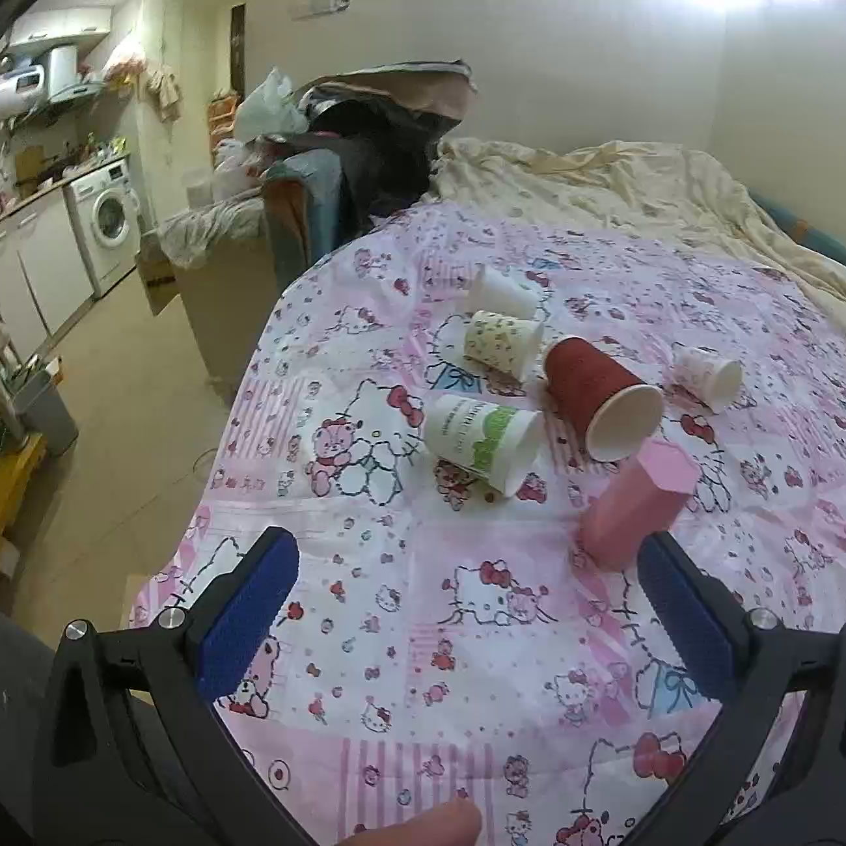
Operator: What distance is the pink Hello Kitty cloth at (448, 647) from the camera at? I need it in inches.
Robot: Its depth is about 8.7 inches.
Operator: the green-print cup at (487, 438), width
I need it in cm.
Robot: Around 5.5 centimeters across.
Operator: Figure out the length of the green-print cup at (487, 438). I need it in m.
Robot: Around 0.097 meters long.
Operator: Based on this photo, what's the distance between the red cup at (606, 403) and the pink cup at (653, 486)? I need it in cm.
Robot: approx 10.2 centimeters
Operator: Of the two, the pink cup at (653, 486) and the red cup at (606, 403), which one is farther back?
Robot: The red cup, I'd say.
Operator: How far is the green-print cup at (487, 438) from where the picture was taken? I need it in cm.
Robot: Somewhere near 29.5 centimeters.
